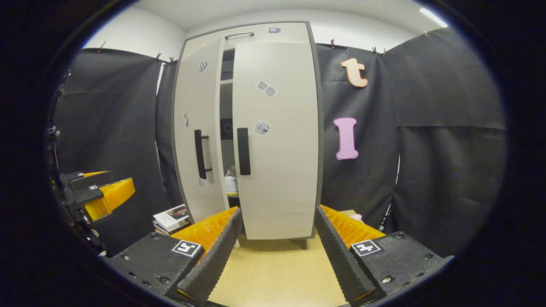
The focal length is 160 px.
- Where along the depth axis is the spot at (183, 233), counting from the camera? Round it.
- 9 cm
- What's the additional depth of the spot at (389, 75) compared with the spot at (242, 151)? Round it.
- 33 cm
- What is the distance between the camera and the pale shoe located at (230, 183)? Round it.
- 50 cm
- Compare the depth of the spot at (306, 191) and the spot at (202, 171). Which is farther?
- the spot at (306, 191)
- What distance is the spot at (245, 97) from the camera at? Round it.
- 40 cm
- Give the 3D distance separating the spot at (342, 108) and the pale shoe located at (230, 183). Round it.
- 88 cm
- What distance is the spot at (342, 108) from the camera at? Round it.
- 93 cm
